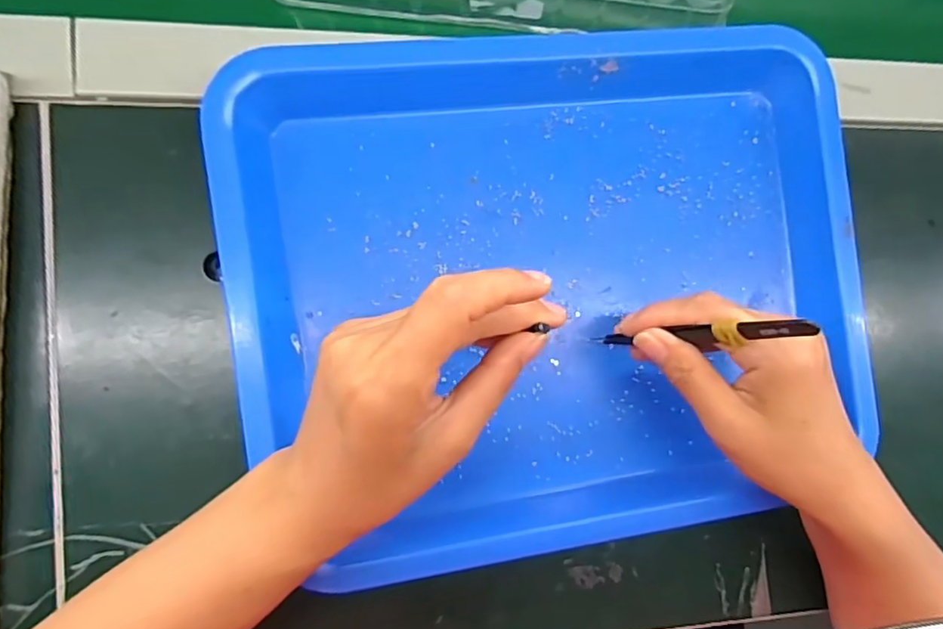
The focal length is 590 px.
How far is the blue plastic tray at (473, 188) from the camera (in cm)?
32.0
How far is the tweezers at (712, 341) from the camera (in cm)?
27.5
